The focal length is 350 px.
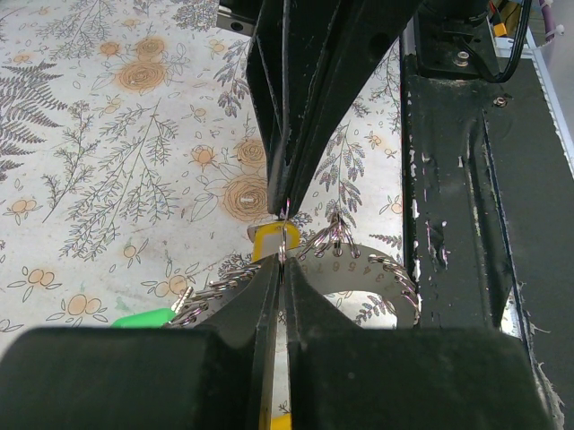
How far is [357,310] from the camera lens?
0.21 metres

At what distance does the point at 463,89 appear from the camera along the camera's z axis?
30.4cm

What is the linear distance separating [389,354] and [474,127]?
0.30 meters

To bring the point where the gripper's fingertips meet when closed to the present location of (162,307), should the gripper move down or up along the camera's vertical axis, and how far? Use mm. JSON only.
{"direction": "down", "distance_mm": 34}

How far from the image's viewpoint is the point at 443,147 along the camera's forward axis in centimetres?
27.2

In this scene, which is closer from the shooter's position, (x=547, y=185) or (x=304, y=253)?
(x=304, y=253)

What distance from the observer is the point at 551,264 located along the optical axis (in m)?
0.22

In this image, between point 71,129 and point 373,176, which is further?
point 71,129

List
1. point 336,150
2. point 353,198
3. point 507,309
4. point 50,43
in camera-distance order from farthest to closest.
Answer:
1. point 50,43
2. point 336,150
3. point 353,198
4. point 507,309

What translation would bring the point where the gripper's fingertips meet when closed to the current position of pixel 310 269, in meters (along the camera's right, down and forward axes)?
(0.013, 0.003, 0.001)

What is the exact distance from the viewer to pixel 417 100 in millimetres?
298

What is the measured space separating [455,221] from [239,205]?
149 millimetres

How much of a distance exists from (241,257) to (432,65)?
0.24 metres

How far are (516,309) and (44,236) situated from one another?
30.5cm

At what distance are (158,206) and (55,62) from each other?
0.671ft

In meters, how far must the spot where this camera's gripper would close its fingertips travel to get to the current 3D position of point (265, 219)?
0.09

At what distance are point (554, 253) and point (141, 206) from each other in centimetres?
27.8

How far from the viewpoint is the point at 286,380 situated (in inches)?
7.44

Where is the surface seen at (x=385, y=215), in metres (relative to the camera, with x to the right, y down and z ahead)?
(0.067, -0.003, 0.242)

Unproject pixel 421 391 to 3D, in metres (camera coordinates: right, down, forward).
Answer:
(0.012, 0.015, 0.031)

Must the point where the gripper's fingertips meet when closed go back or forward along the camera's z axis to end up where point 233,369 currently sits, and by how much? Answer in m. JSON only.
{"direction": "back", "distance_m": 0.103}

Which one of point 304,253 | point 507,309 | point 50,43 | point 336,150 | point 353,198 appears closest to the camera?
point 304,253

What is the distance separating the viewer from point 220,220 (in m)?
0.24

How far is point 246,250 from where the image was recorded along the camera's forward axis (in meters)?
0.23

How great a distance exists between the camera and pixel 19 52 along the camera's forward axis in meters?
0.33

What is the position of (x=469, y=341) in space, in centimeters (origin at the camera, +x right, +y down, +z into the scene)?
(1.7, 1.2, 3.3)
